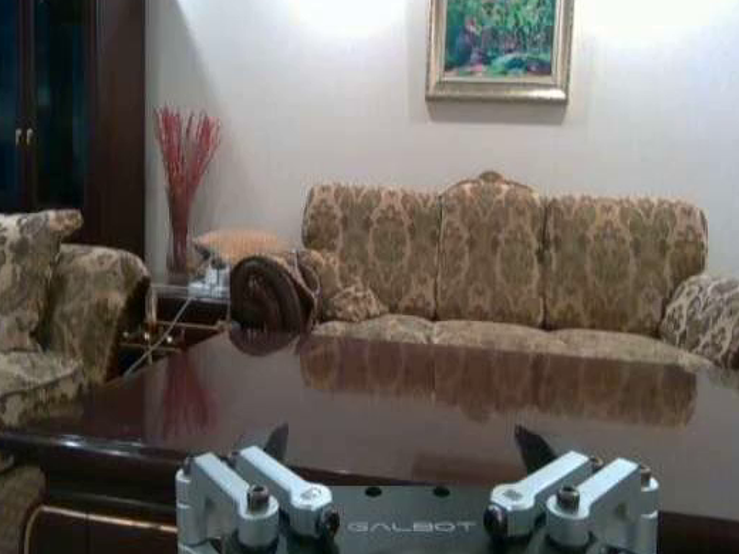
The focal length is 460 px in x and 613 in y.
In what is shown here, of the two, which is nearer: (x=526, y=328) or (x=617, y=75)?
(x=526, y=328)

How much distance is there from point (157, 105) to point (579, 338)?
269.3 cm

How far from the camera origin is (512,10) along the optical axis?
2607 millimetres

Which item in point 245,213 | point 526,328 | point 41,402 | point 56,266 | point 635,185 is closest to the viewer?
point 41,402

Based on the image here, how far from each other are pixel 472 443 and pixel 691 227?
81.12 inches

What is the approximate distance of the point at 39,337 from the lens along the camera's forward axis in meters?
1.42

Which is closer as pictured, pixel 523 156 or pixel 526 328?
pixel 526 328

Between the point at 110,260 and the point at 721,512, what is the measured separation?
1634 mm

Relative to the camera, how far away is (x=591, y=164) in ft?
8.52

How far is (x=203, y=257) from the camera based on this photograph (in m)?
2.52

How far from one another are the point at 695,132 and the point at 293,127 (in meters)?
2.28

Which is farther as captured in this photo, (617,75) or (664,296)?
(617,75)

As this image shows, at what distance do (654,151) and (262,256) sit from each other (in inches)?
85.24

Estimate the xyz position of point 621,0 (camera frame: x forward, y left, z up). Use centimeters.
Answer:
(252.4, -138.8, 114.0)

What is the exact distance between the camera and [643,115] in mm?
2541

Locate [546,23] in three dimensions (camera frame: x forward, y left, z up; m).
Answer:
(2.580, -0.991, 1.066)

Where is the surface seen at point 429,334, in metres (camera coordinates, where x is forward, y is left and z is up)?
(1.992, -0.260, -0.186)

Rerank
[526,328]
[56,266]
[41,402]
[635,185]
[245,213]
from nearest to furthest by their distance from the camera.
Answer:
[41,402] < [56,266] < [526,328] < [635,185] < [245,213]

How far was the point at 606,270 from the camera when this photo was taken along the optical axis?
2.25 metres

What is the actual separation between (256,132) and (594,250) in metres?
2.01

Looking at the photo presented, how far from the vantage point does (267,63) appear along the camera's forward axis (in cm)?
285.8

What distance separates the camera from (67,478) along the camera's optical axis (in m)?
0.72

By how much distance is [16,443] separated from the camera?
2.240ft
